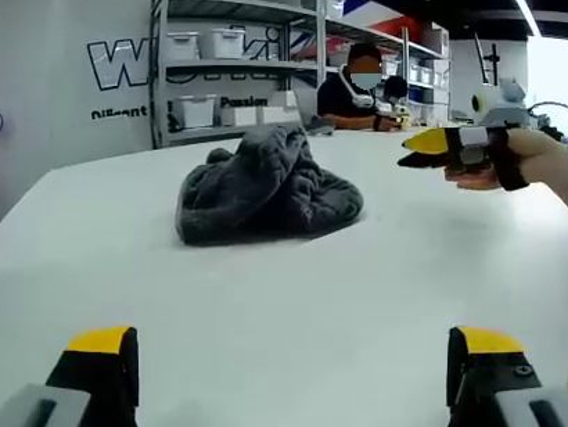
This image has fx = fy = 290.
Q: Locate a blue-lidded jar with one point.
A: Not found.
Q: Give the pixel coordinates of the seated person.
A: (353,90)
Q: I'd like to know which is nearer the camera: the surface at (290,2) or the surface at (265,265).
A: The surface at (265,265).
